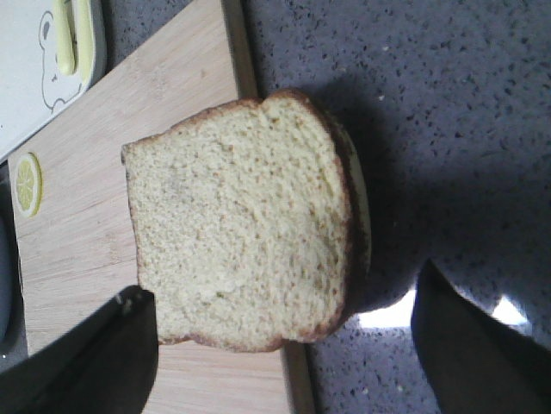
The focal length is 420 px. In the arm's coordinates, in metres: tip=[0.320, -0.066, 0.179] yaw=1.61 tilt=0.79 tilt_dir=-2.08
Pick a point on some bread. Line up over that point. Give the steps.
Bread: pixel (247, 198)
Spot straight below the gripper: (406, 275)
Gap right in the picture ≈ -0.056 m
Gap up in the picture ≈ 0.032 m
Picture right, in the arm's axes = (cos(yaw), sin(yaw)) = (cos(1.61), sin(1.61)) = (-0.039, 0.999)
Picture up, in the arm's axes = (-sin(yaw), cos(yaw)) = (-0.999, -0.039)
Move = gap right × picture right + gap up × picture up = -0.056 × (-0.039, 0.999) + 0.032 × (-0.999, -0.039) = (-0.030, -0.057) m
New position = tip + move = (0.320, -0.066) + (-0.030, -0.057) = (0.290, -0.123) m
Length of the move = √((-0.030)² + (-0.057)²) = 0.064 m
Lined up before moving (within 0.02 m)? 0.064 ≥ 0.02, so no
